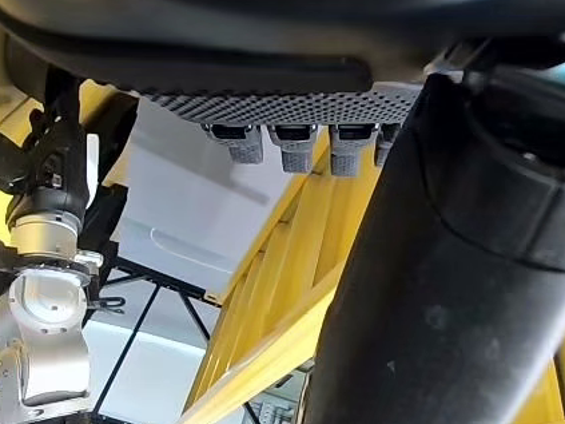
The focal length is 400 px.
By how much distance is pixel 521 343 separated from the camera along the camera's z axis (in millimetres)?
60

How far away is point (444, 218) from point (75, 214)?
0.387 metres

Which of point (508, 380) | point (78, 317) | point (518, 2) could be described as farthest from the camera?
point (78, 317)

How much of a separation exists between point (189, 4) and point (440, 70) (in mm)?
35

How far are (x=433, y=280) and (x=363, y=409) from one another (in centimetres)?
3.3

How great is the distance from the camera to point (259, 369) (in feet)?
1.835

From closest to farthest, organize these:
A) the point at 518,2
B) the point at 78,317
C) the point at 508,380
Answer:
the point at 518,2 → the point at 508,380 → the point at 78,317

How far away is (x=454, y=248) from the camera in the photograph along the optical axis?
0.191 feet

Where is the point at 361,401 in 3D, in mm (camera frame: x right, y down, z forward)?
(15, 36, 77)

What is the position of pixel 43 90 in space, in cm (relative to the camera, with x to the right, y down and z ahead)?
(-21.4, -11.1, 39.6)

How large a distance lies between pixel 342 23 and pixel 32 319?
376mm

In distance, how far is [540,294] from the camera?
0.056 m

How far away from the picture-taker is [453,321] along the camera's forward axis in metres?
0.062

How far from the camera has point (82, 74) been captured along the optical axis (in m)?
0.064

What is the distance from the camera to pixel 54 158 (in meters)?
0.384

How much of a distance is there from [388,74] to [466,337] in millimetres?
43

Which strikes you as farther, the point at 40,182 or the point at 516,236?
the point at 40,182

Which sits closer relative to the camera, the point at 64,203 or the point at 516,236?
the point at 516,236

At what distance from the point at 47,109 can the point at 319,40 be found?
0.417 metres

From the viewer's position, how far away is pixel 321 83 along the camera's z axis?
0.059 metres

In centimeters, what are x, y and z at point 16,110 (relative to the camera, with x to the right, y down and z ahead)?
(-27.3, -10.6, 45.7)

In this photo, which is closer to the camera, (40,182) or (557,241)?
(557,241)

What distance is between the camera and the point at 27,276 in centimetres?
35.2
